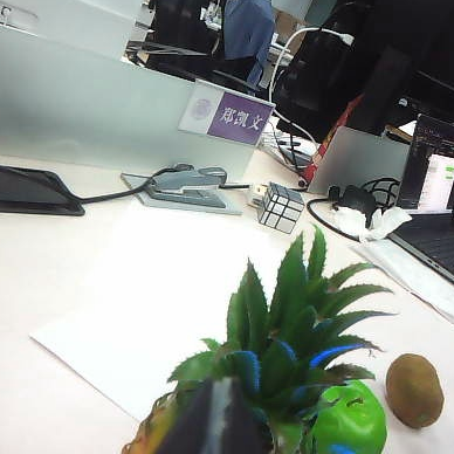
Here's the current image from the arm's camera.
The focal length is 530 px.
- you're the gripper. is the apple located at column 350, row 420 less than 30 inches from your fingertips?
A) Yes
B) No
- A) Yes
